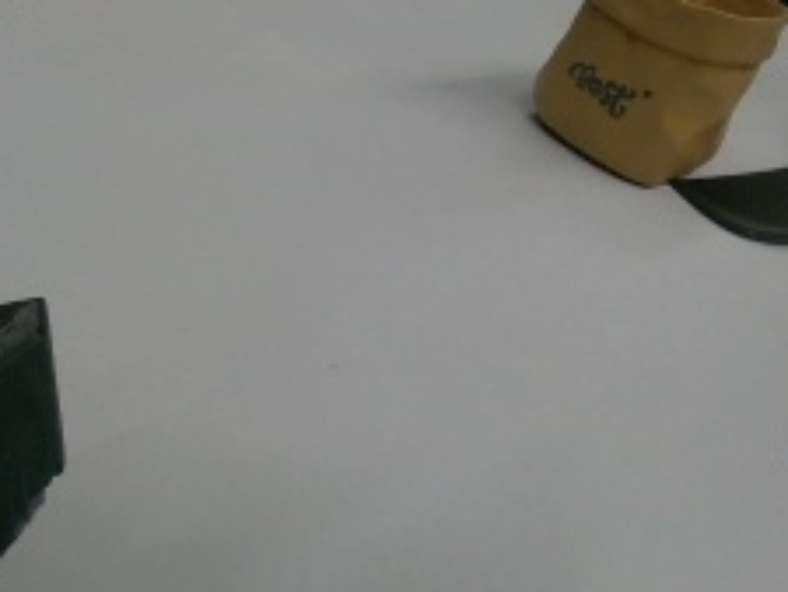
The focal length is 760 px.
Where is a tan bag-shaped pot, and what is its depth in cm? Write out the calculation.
Location: (646, 75)
Edges: (574, 18), (733, 107)
Span in pixels = sqrt((733 - 574)**2 + (107 - 18)**2) = 182 px
Physical span ~ 7.4 cm
Depth = focal length * physical span / span in pixels = 760 * 7.4 / 182 = 30.9 cm
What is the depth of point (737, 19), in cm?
28.0
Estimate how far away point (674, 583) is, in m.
0.176
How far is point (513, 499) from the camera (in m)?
0.185
